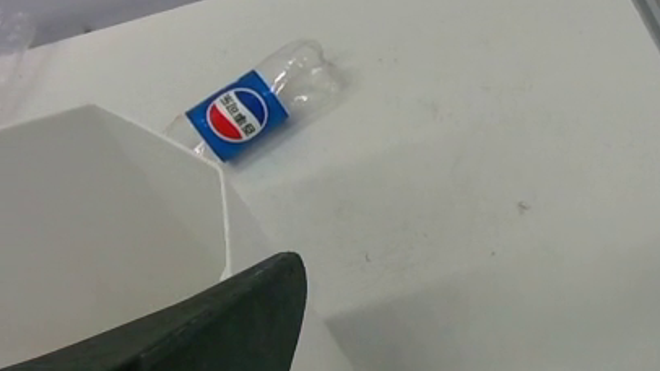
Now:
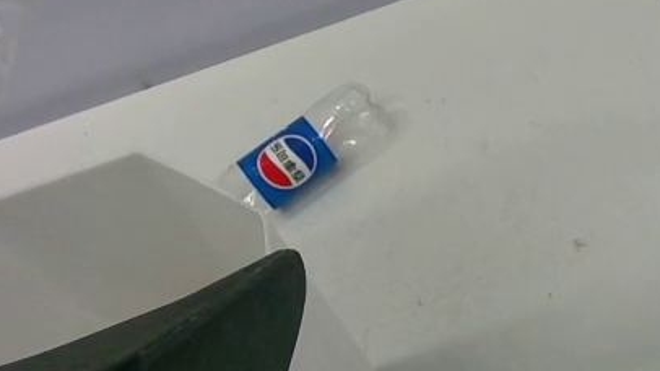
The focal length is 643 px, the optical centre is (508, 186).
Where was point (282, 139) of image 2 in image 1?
[232, 91]
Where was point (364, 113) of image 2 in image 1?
[317, 69]
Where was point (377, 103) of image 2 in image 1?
[330, 60]
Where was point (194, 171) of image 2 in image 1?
[139, 120]
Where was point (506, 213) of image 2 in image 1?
[454, 174]
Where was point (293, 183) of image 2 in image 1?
[243, 136]
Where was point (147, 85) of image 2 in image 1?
[88, 28]
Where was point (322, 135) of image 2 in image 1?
[273, 90]
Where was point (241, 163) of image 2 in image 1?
[189, 114]
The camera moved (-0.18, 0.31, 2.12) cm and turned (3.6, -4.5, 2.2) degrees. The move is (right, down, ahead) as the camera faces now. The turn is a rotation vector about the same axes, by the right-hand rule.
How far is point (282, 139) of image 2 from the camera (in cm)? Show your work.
Match in image 1: (232, 91)
Lens distortion: small
Corrected for the turn = (232, 91) rotated by (-3.6, 4.5, -2.2) degrees = (289, 143)
Shift in x = 289 − 282 = 7 px, too small to triangulate
Depth ≈ 60.0 cm
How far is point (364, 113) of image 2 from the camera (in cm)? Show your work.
Match in image 1: (317, 69)
Lens distortion: small
Corrected for the turn = (317, 69) rotated by (-3.6, 4.5, -2.2) degrees = (369, 118)
Shift in x = 369 − 364 = 5 px, too small to triangulate
Depth ≈ 63.4 cm
